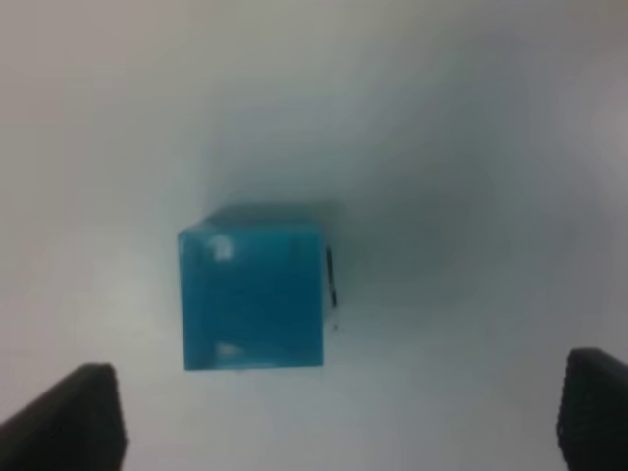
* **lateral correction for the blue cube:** Left
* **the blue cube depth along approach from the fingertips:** 0.044 meters
